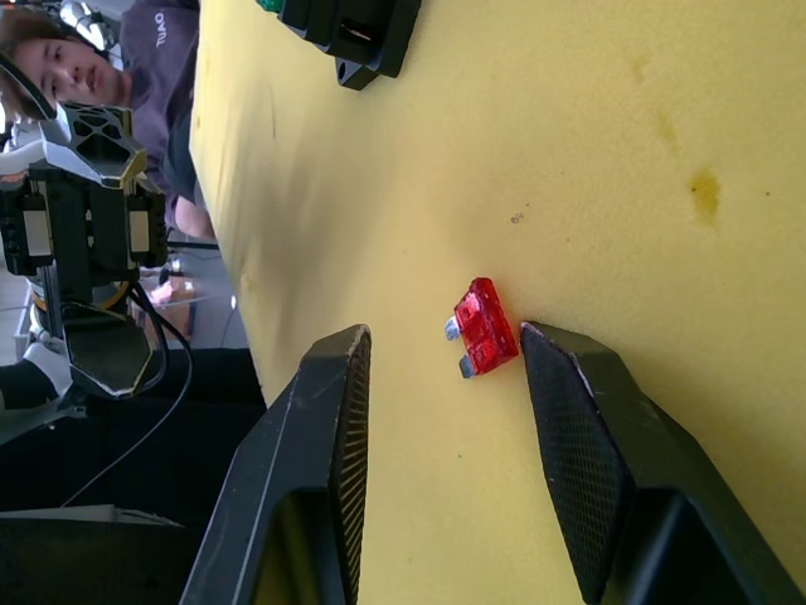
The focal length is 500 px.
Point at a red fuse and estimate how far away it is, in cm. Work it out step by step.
Position in the image: (484, 324)
Opposite edges: (464, 295), (494, 368)
Span in pixels = sqrt((494 - 464)^2 + (368 - 295)^2) = 79 px
True span ≈ 1.8 cm
Depth = focal length * true span / span in pixels = 500 * 1.8 / 79 = 11.4 cm
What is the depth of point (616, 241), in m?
0.084
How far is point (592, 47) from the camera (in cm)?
8.8
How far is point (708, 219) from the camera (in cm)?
7.1
